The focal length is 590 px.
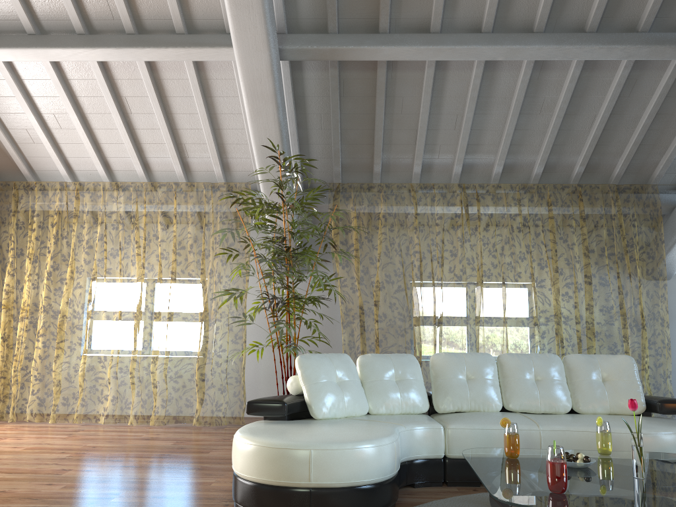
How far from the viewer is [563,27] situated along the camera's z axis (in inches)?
192

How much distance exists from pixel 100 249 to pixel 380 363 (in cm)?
1224

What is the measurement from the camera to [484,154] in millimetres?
6095

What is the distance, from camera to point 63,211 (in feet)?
48.6

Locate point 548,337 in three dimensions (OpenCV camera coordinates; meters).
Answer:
(3.99, 1.59, 11.12)

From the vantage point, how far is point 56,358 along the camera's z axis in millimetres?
20919

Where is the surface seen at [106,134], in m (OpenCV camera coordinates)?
(-2.37, -1.22, 6.00)

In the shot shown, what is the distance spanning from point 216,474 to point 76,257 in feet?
40.8

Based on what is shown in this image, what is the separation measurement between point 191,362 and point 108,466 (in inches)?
380

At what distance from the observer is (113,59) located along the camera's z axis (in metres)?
4.94

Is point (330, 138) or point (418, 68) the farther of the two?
point (330, 138)

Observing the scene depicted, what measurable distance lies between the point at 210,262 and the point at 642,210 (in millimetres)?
8621

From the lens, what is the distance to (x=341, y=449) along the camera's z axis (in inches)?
111

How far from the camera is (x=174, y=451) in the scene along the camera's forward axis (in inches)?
181

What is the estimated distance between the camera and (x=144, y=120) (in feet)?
19.1

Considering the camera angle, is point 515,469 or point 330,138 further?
point 330,138

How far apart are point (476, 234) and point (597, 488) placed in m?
9.16

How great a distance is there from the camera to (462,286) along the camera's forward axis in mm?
11682

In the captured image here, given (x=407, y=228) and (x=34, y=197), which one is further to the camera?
(x=34, y=197)

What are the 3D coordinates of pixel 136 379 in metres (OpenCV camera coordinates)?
(-4.62, 2.89, 13.46)

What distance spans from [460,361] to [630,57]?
9.49 ft

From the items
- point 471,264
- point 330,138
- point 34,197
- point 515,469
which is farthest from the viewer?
point 34,197

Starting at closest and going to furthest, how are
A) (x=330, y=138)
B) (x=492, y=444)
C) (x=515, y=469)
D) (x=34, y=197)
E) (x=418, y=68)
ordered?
(x=515, y=469) < (x=492, y=444) < (x=418, y=68) < (x=330, y=138) < (x=34, y=197)
